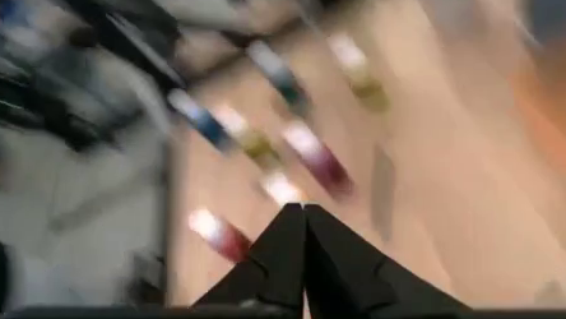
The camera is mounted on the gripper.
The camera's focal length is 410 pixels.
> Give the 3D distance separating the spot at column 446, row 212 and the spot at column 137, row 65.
590 millimetres.
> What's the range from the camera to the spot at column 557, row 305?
325 millimetres.
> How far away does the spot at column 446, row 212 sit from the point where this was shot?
411 millimetres.
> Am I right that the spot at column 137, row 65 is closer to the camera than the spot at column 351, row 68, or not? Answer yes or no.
No.
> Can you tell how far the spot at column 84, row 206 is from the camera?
2284 millimetres.
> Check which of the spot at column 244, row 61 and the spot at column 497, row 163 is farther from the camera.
The spot at column 244, row 61.
